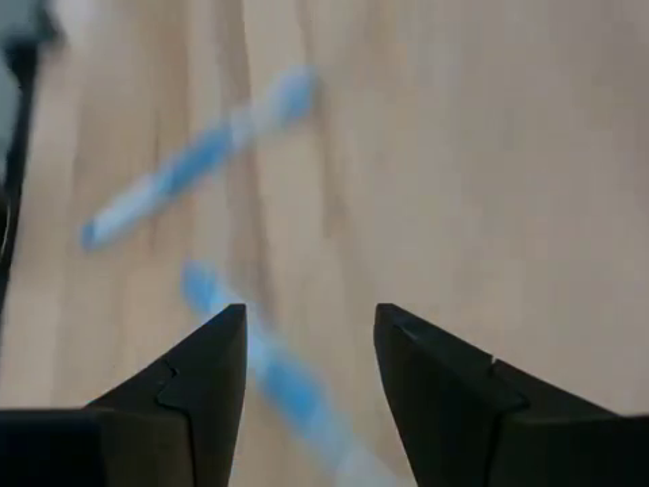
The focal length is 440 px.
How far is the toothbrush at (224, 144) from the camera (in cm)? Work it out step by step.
Actual span ~ 19.4 cm
Edges: (82, 246), (316, 79)
Span in pixels = sqrt((316 - 82)**2 + (246 - 79)**2) = 287 px
Depth = focal length * actual span / span in pixels = 440 * 19.4 / 287 = 29.7 cm
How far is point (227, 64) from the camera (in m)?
0.322
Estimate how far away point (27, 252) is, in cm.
30.5
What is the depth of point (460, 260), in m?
0.227
